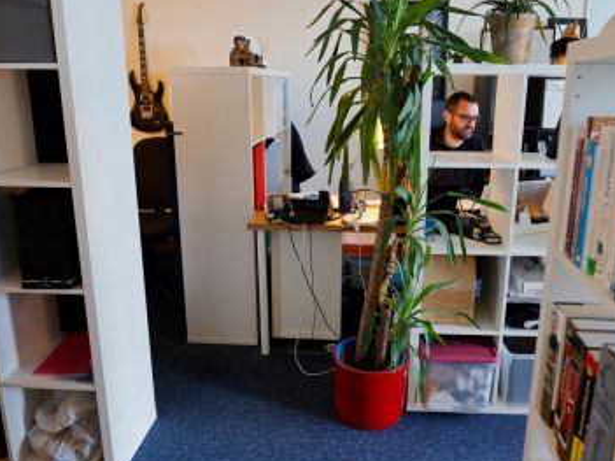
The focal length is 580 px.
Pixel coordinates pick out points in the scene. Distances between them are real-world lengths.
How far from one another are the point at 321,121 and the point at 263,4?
3.11ft

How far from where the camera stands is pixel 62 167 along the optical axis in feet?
7.08

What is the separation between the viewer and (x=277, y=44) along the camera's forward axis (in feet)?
14.6

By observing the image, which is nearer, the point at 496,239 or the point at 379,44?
the point at 379,44

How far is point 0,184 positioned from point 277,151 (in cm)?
207

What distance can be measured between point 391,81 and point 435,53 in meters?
0.30

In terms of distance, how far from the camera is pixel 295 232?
9.85ft

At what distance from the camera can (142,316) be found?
94.9 inches

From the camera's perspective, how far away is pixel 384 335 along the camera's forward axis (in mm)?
2385

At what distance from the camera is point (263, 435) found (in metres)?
2.41

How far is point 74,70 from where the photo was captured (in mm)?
1808

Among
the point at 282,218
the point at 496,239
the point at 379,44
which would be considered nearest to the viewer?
the point at 379,44

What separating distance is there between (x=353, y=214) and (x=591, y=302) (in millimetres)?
1848

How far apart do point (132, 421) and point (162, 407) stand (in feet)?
1.15

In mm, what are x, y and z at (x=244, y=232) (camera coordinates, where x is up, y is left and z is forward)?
(-12, 327, 3051)

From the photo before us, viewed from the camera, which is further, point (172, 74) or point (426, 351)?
point (172, 74)

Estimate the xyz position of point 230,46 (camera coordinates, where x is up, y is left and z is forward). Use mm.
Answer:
(1398, 579, 4503)

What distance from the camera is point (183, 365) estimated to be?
3010 millimetres

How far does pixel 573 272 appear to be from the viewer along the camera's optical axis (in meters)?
1.06

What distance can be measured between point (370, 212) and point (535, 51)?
112 cm

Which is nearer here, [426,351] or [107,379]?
[107,379]

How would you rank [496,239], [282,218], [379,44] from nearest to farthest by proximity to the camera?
[379,44] → [496,239] → [282,218]

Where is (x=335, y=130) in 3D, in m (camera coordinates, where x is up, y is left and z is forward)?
(0.37, -0.11, 2.17)
